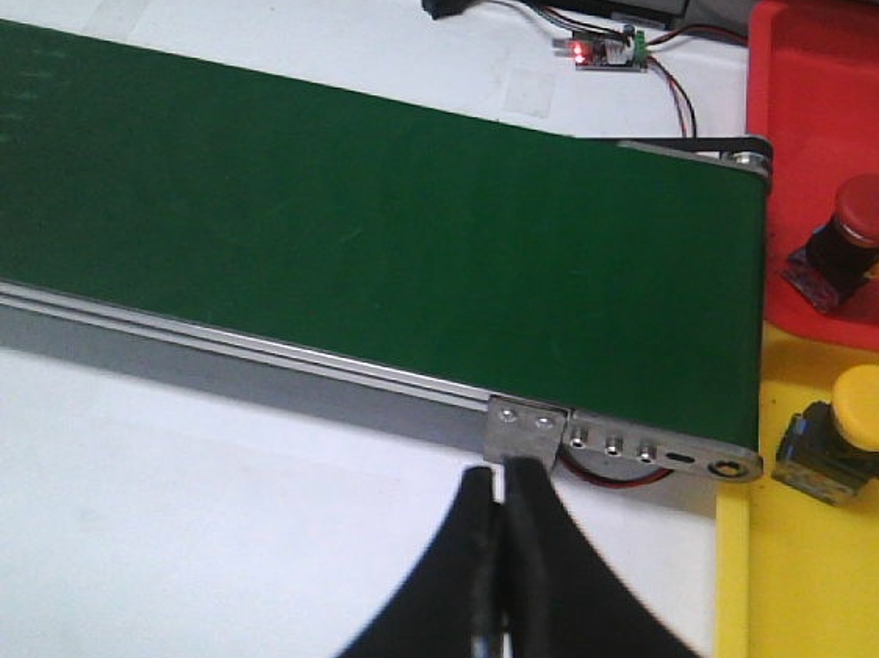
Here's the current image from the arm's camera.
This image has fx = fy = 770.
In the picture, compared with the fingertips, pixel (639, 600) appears lower.
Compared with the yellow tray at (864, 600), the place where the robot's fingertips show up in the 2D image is higher.
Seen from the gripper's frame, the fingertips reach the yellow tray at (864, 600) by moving 16.0 cm to the right, 17.1 cm down and 18.3 cm forward.
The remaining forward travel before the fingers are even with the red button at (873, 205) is 26.0 cm.
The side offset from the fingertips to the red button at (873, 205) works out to 17.1 cm to the right.
